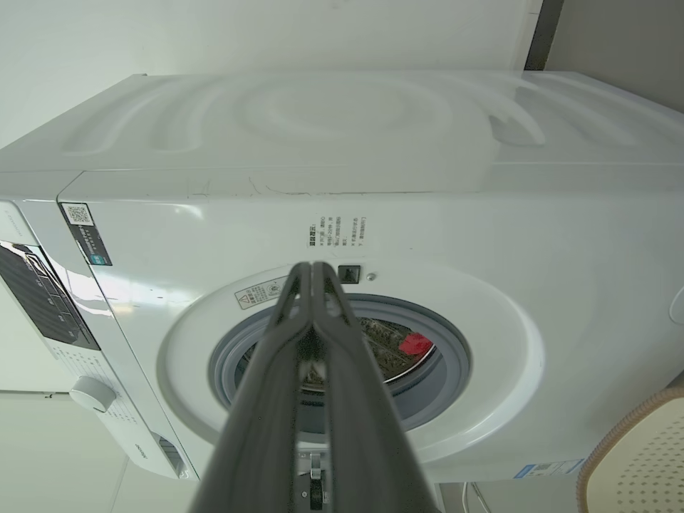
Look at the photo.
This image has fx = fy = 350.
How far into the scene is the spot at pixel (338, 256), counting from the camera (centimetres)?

31.1 cm

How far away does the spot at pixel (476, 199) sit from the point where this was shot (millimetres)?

289 mm

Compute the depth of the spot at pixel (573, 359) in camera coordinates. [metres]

0.439 m

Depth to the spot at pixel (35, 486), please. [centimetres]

104.0 cm

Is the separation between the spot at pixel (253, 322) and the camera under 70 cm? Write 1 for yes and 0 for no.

1

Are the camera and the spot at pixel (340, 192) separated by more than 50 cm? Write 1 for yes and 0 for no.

0

